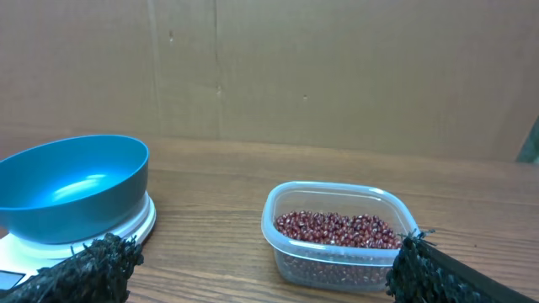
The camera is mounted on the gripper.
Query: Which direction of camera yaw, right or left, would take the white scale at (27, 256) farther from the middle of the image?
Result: right
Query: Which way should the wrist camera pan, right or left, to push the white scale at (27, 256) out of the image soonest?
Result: right
